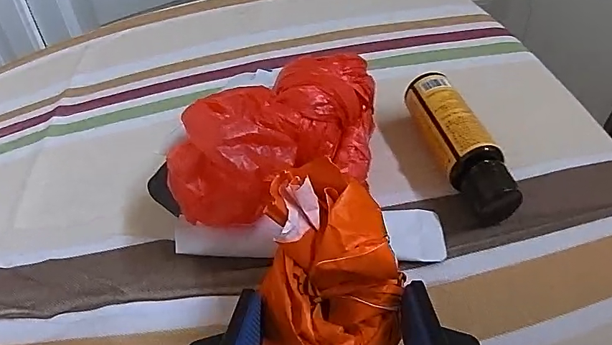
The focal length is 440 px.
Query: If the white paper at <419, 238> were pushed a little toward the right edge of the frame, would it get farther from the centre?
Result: yes
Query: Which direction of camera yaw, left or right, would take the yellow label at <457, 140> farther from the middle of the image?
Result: left
